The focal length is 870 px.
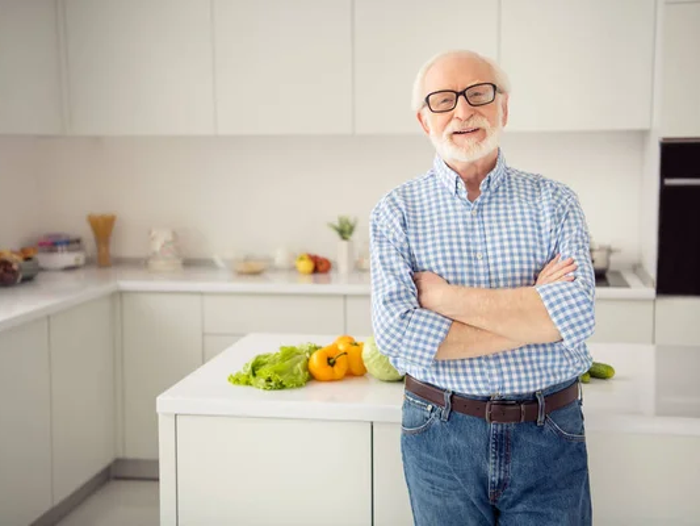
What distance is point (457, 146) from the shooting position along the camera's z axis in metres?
1.75

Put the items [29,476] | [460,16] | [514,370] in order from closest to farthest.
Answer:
[514,370] < [29,476] < [460,16]

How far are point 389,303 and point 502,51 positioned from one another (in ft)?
8.06

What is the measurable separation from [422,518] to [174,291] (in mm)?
2402

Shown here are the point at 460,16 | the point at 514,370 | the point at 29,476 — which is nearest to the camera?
the point at 514,370

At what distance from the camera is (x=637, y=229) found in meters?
4.25

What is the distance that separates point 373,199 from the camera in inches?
175

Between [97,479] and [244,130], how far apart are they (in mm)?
1735

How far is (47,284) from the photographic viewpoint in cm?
391

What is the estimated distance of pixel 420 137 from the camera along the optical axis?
4.32 m

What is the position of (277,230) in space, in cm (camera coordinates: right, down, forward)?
(-38, -17, 453)

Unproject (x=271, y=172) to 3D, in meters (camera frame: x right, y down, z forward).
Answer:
(-0.41, -0.47, 4.51)

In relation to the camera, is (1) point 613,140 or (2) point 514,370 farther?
(1) point 613,140

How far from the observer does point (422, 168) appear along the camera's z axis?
172 inches

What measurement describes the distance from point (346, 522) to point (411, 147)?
2.62 m

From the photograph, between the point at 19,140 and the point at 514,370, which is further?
the point at 19,140

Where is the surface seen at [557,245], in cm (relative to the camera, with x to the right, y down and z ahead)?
(42, -4, 176)

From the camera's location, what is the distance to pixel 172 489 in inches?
83.8

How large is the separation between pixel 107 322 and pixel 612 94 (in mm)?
2463

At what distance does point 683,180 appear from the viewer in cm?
356

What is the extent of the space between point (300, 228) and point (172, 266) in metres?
0.68

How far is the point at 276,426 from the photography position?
205 cm

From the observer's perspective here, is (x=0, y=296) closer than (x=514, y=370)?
No
